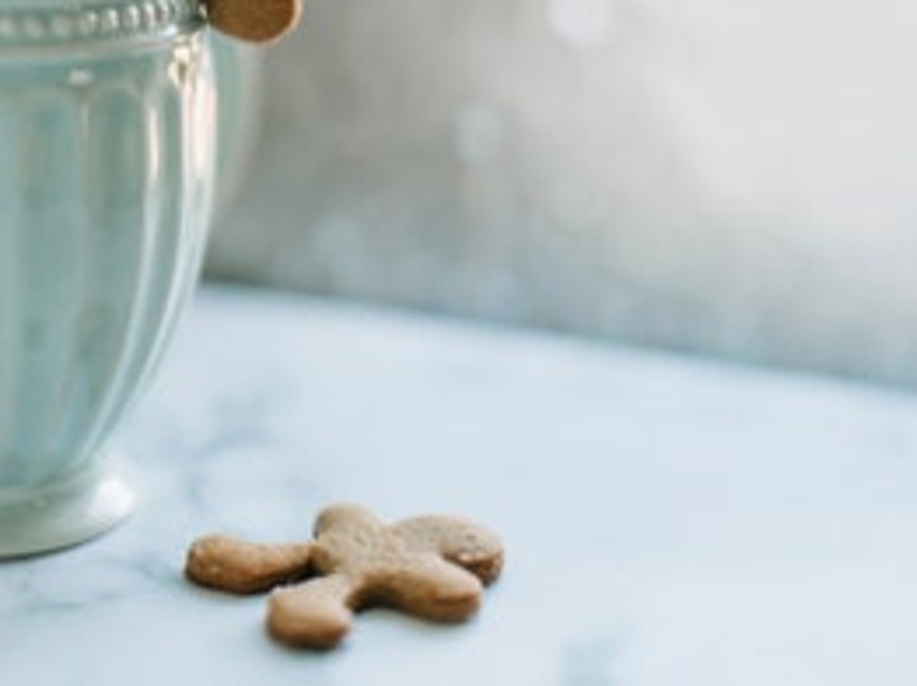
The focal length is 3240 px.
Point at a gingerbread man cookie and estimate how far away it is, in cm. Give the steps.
Location: (355, 572)
Endpoints: (187, 575), (502, 565)
Apparent size = √((502 − 187)² + (575 − 565)²) = 315 px
Physical size ≈ 5.6 cm
Distance from the camera = focal length × physical size ÷ apparent size = 3240 × 5.6 ÷ 315 = 57.6 cm
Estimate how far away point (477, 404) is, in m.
0.669
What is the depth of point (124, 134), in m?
0.576
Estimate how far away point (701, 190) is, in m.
0.694
